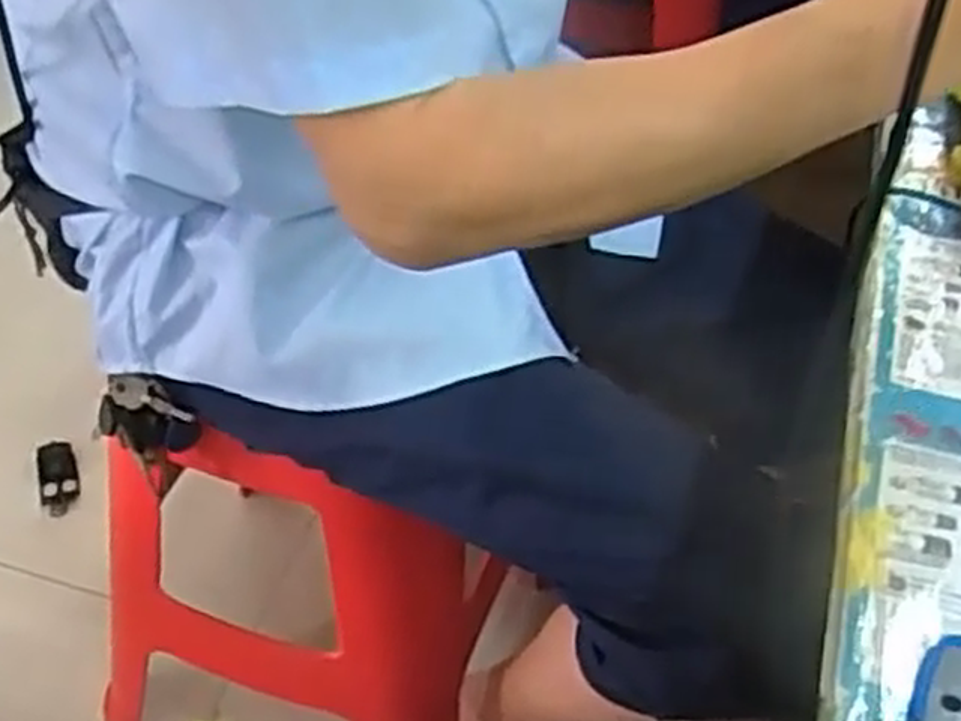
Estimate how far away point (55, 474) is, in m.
1.294
